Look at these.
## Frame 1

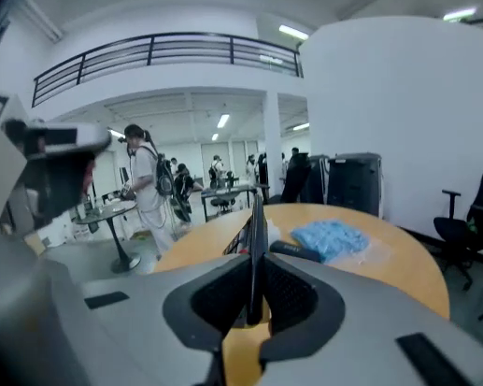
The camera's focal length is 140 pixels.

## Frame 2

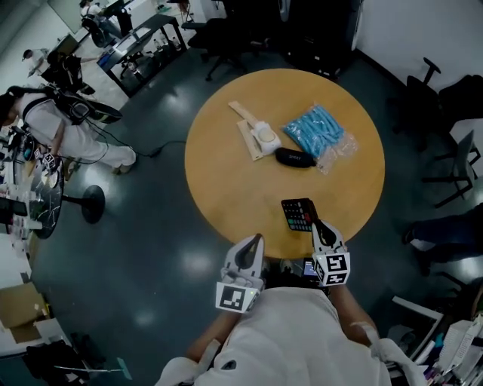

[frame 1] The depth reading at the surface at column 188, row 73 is 5.8 feet.
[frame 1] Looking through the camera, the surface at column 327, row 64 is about 5.3 feet away.
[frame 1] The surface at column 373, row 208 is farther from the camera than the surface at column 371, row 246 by 2.6 feet.
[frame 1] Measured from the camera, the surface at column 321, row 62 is 5.6 feet away.
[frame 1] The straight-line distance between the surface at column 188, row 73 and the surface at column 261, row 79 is 4.1 feet.
